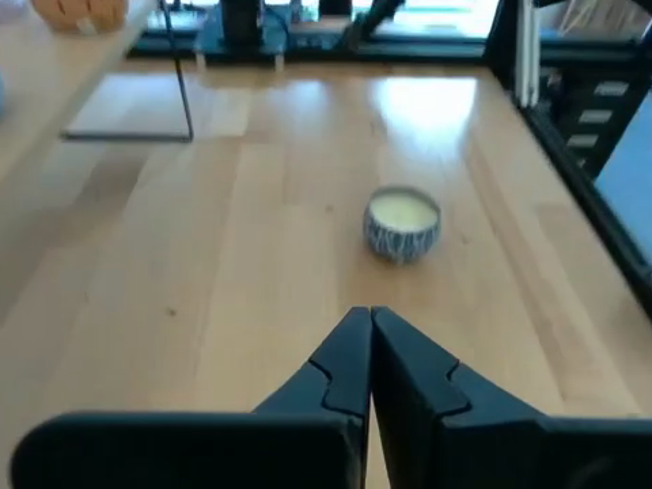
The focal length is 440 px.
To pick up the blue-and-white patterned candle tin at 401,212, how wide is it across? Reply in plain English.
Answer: 5.8 cm wide.
